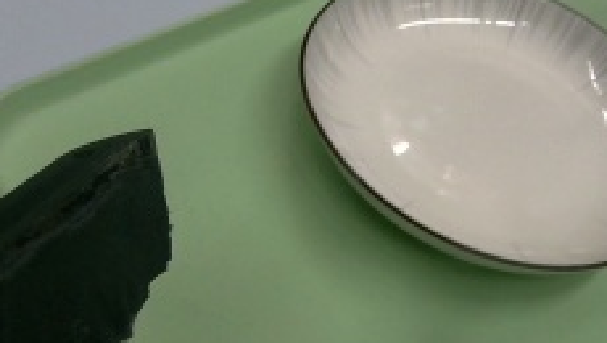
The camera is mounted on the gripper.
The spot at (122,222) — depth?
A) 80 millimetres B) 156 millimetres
A
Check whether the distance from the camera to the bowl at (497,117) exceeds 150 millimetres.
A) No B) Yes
B
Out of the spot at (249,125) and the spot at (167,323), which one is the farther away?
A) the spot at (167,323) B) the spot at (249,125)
B
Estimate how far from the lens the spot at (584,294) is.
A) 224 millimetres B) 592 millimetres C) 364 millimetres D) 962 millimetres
A
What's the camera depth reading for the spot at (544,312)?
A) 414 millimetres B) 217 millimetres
B
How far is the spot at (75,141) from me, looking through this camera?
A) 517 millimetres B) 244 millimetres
B
